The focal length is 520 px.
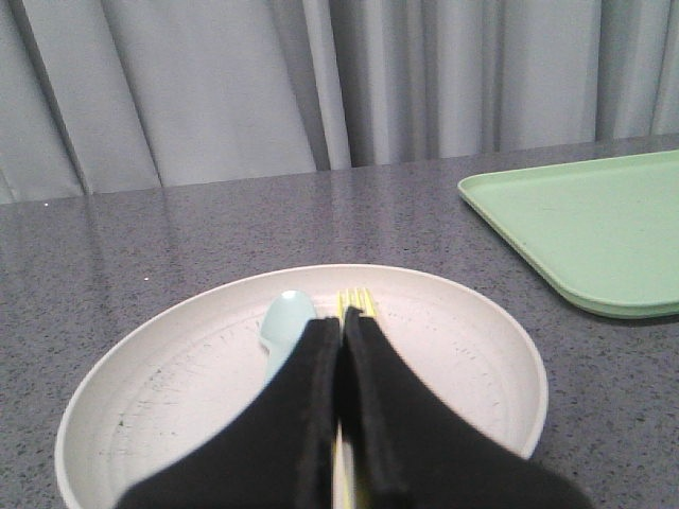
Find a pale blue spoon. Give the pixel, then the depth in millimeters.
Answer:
[285,318], 297 millimeters

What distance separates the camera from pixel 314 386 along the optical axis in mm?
86

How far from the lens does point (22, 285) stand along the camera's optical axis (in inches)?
16.16

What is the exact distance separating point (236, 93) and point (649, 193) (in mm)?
438

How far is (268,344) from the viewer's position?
27.8cm

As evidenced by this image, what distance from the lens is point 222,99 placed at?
612 mm

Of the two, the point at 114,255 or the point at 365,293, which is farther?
the point at 114,255

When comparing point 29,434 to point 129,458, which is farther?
point 29,434

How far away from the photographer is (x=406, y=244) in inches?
16.10

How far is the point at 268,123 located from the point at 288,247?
0.800 feet

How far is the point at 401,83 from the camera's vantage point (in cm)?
62.6

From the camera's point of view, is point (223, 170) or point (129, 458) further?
point (223, 170)

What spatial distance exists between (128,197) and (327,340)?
0.576 metres

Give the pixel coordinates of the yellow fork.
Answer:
(357, 301)

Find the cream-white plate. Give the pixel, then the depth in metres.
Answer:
(508,356), 0.236 metres

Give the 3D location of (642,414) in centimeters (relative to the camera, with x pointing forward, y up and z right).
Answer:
(21.7, -7.6, 12.5)

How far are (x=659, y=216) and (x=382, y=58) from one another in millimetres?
335

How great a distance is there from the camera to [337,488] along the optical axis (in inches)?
4.50

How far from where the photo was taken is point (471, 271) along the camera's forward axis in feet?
1.161

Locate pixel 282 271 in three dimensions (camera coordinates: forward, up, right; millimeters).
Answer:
(320, -25, -36)
